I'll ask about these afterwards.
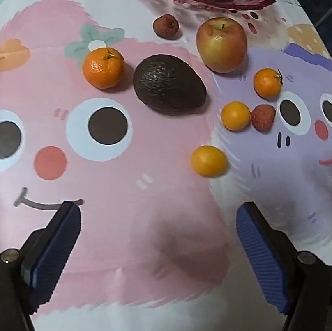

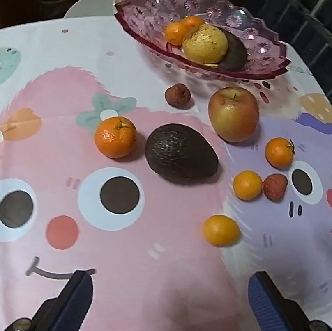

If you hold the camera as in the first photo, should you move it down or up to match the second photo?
Up.
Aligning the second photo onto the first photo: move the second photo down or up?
Up.
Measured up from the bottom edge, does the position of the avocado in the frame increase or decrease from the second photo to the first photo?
Increase.
